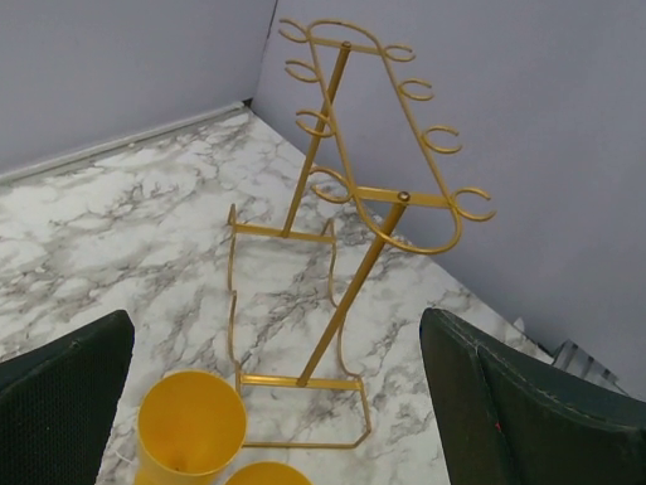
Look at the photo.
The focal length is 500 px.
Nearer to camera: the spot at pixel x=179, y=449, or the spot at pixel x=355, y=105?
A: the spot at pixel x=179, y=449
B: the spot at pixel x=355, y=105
A
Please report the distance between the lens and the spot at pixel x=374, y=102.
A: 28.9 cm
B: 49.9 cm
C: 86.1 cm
C
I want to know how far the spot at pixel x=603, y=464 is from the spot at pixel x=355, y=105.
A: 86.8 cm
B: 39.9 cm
A
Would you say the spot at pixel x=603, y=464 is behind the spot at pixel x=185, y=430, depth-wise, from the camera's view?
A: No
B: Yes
A
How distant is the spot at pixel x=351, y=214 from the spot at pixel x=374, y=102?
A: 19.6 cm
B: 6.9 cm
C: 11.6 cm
A
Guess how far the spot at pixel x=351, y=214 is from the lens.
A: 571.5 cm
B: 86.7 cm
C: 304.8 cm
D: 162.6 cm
B
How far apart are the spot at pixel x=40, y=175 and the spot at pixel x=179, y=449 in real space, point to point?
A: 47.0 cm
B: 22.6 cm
A
